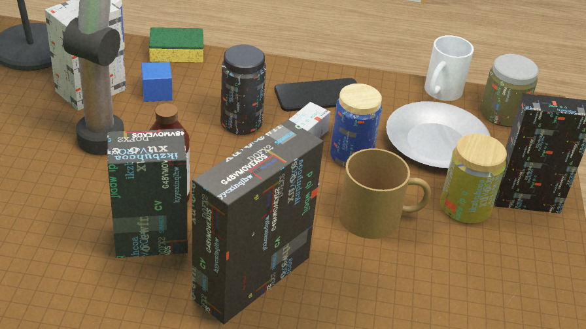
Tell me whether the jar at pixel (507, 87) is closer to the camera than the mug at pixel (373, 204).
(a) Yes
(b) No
b
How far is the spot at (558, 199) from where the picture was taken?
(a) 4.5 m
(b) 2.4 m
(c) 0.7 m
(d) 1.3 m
d
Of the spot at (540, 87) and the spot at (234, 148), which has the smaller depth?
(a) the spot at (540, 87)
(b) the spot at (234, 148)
b
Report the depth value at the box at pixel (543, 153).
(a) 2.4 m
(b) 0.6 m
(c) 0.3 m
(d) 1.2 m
d
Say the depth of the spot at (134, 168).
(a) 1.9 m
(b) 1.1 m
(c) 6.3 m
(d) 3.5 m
b
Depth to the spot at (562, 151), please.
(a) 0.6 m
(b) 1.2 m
b
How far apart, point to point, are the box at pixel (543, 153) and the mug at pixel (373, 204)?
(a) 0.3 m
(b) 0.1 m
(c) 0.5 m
a
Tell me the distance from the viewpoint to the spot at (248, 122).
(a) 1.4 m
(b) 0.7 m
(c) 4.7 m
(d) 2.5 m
a
